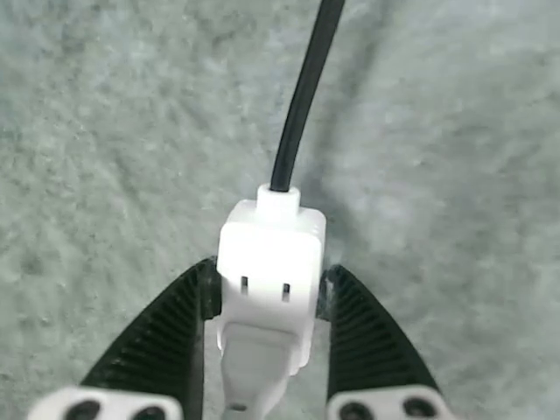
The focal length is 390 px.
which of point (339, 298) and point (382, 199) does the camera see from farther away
Point (382, 199), by depth.

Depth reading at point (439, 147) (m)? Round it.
About 0.13 m.

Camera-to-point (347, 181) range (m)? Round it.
0.14 m from the camera.

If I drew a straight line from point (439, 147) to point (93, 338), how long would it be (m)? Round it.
It comes to 0.16 m.

